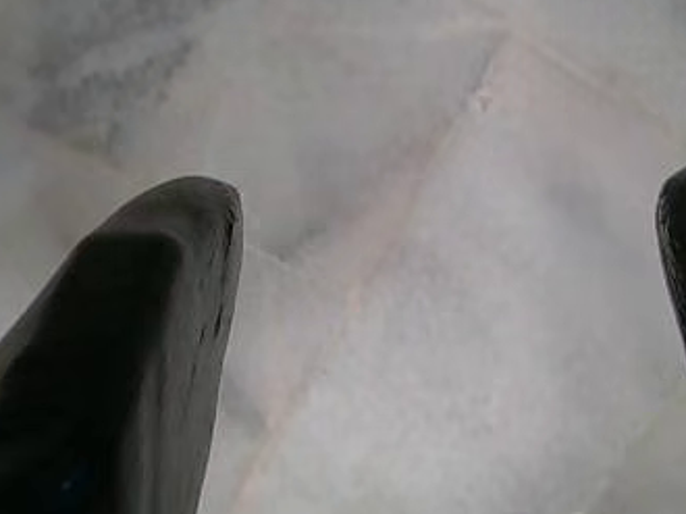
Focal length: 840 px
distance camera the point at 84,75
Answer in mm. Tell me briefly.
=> The camera is separated from the point at 84,75 by 627 mm.
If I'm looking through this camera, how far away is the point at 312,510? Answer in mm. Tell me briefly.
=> The distance from the camera to the point at 312,510 is 676 mm.
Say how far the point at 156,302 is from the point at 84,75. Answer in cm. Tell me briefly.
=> The estimated distance from the point at 84,75 to the point at 156,302 is 60.3 cm.
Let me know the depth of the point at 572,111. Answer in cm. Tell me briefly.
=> Relative to the camera, the point at 572,111 sits at a depth of 64.8 cm.
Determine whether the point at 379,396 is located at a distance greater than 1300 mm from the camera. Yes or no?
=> No
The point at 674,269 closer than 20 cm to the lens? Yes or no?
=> Yes
